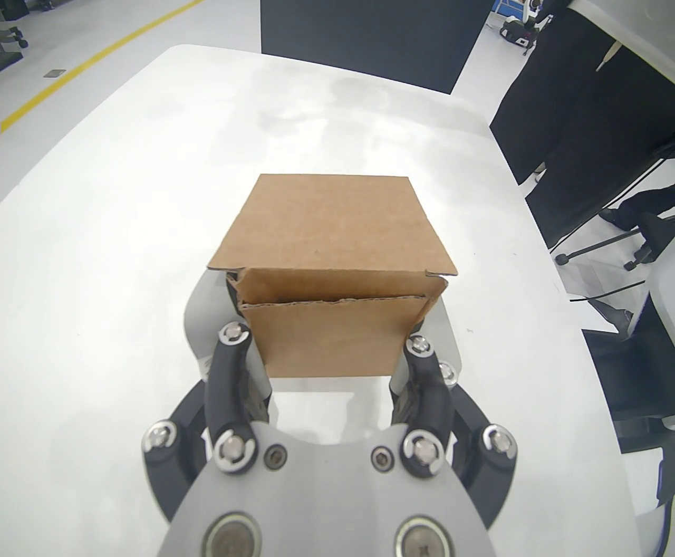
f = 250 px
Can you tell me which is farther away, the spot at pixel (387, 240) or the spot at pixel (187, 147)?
the spot at pixel (187, 147)
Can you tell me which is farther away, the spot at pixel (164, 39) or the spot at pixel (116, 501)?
the spot at pixel (164, 39)
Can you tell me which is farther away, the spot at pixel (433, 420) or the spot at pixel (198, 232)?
the spot at pixel (198, 232)
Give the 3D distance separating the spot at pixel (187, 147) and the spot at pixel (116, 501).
32.7 cm
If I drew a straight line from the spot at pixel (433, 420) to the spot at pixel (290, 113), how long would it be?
41.0 cm
